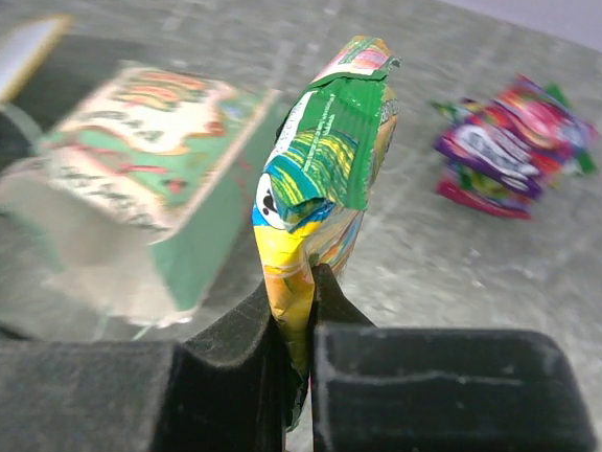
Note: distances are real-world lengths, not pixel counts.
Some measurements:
Between pixel x=197, y=288 and pixel x=512, y=49, how far is it? Tell me briefly.

roughly 60cm

Which one is deeper in the image, pixel x=583, y=213 or pixel x=125, y=81? Tell me briefly.

That would be pixel x=583, y=213.

how far pixel x=599, y=320 from pixel x=572, y=27
Tell me briefly.

Straight line: 44cm.

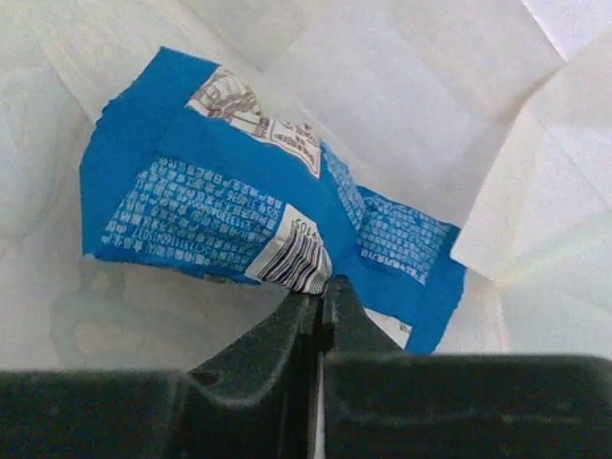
Between pixel x=591, y=94 and pixel x=185, y=319, how far is it? Tell me briefly.

roughly 25cm

Which one is deeper in the image, pixel x=193, y=336 or pixel x=290, y=152? Tell me briefly.

That would be pixel x=193, y=336.

how far pixel x=193, y=336 from pixel x=567, y=278
Tell me briefly.

Straight line: 18cm.

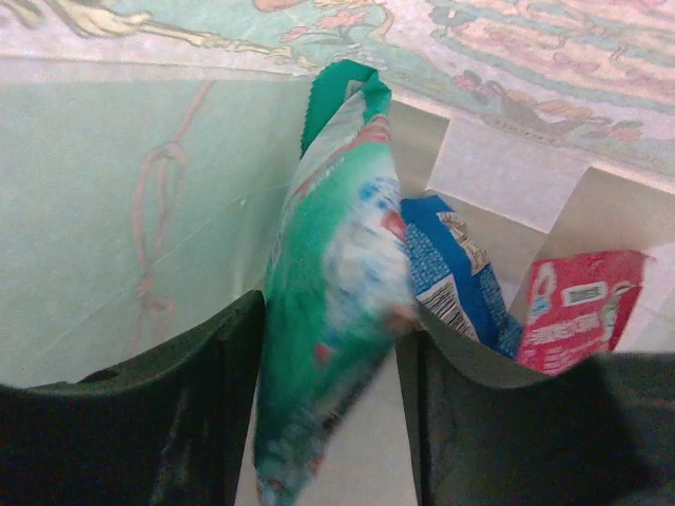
Between pixel x=176, y=431 and pixel x=364, y=186, how far is it? Tell me briefly.

roughly 8cm

Which one is deeper in the image, pixel x=258, y=354 or pixel x=526, y=409? Tell me briefly.

That would be pixel x=258, y=354.

how far pixel x=526, y=409 from pixel x=253, y=327
Tell me briefly.

Straight line: 9cm.

